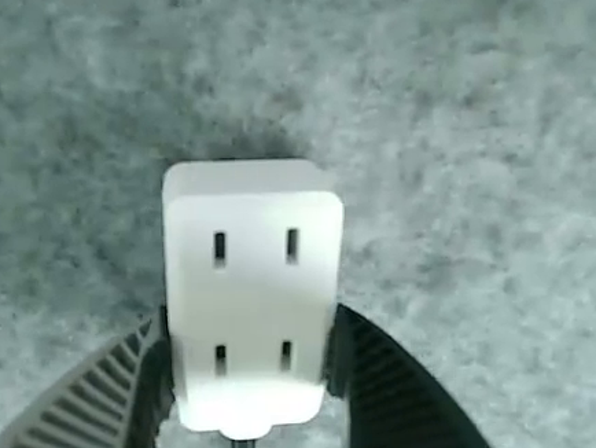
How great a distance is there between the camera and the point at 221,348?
11.8cm

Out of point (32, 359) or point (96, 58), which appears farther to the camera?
point (32, 359)

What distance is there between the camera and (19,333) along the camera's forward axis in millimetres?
131

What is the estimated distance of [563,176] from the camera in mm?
136

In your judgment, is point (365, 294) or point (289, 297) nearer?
point (289, 297)

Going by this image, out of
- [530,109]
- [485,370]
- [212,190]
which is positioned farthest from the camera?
[485,370]

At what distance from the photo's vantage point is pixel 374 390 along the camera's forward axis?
0.333 feet

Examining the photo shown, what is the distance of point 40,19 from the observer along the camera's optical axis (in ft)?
0.35

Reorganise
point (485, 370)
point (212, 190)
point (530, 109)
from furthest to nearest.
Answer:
point (485, 370) → point (530, 109) → point (212, 190)

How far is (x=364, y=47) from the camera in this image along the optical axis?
118 millimetres

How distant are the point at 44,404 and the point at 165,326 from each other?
0.03 meters

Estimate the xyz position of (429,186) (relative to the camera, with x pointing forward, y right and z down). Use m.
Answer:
(0.132, 0.027, -0.008)

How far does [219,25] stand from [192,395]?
7.0 centimetres

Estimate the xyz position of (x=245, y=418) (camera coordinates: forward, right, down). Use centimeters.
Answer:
(12.3, -1.1, 3.9)

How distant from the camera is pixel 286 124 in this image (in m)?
0.12

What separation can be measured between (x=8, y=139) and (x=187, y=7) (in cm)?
4.2

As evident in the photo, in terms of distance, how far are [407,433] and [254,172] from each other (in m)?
0.05

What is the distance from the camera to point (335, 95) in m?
0.12

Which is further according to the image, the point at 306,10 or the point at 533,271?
the point at 533,271

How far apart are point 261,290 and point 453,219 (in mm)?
48

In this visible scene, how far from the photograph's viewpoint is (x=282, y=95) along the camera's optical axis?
12.0cm

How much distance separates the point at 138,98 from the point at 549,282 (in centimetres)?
10.0

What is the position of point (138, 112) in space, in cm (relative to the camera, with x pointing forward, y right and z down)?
(11.7, -3.1, -2.1)
